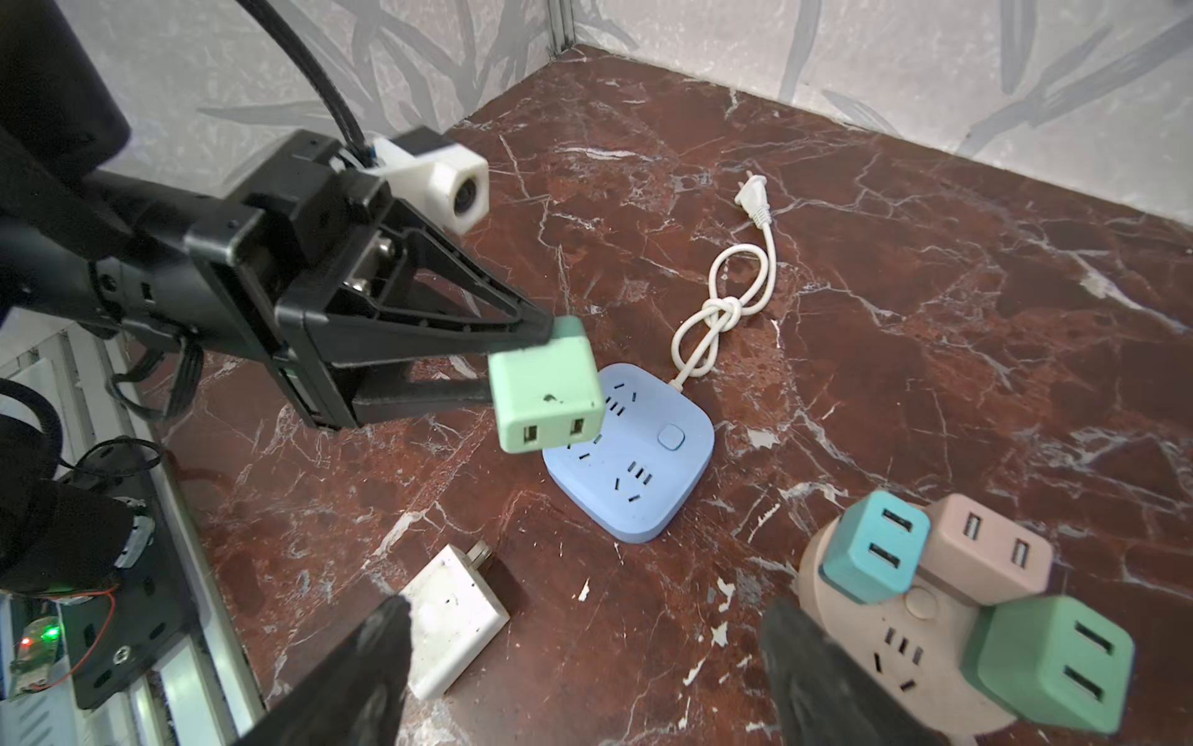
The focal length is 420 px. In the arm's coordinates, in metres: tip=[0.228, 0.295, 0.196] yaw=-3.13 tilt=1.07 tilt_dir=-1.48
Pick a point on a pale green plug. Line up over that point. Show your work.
Pale green plug: pixel (548, 400)
Spot straight below the gripper: (624, 657)
Gap right in the picture ~ -0.013 m
Gap up in the picture ~ 0.068 m
Picture right, in the arm's axes = (cos(yaw), sin(yaw)) = (cos(-3.13), sin(-3.13)) = (-1.000, -0.012)
Picture up, in the arm's axes = (-sin(yaw), cos(yaw)) = (0.012, -1.000)
Move = gap right * picture right + gap up * picture up = -0.013 * (-1.000, -0.012) + 0.068 * (0.012, -1.000) = (0.014, -0.068) m
Target = tip + move = (0.228, 0.295) + (0.014, -0.068) = (0.242, 0.227) m
Distance to move = sqrt(0.014**2 + (-0.068)**2) = 0.069 m
Lined up before the move (within 0.02 m)? 0.069 >= 0.02, so no
